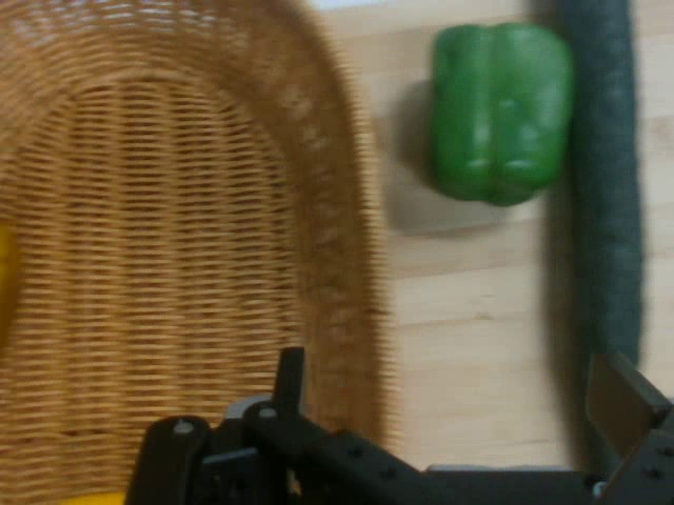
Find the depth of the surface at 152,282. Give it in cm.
33.8
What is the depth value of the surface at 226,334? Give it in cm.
33.0
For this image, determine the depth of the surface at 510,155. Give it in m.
0.284
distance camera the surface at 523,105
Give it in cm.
28.5
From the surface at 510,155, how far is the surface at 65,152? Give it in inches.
9.5
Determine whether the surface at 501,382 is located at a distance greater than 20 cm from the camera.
Yes.
